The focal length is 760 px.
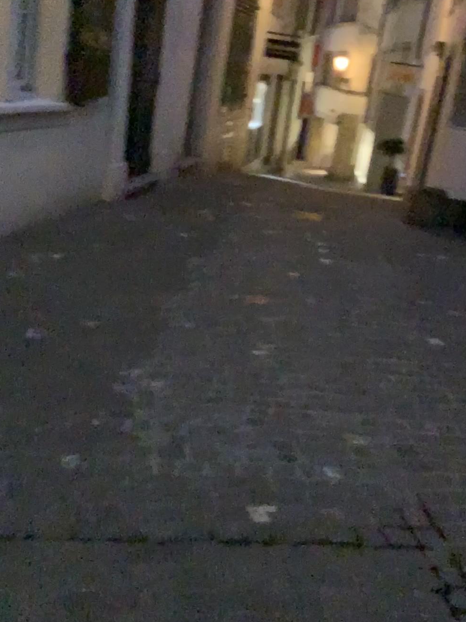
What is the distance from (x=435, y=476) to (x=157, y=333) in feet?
5.45

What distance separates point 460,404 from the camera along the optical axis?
3.59 meters

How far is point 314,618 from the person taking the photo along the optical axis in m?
2.05

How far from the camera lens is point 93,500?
2419mm

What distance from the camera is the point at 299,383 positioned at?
3.62 m

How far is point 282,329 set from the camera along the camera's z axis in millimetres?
4336

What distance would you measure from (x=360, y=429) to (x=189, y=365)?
878 mm

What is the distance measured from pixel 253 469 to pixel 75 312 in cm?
170

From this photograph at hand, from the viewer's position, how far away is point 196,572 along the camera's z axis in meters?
2.16

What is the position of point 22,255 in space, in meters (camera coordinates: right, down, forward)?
(-1.34, -0.36, 4.90)

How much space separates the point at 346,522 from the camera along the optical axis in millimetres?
2529

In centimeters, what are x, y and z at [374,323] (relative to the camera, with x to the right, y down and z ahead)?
(88, 7, 469)

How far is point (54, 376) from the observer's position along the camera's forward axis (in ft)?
10.8

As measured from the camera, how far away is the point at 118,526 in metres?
2.31

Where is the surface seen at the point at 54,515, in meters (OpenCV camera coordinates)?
(-0.53, 0.61, 2.31)
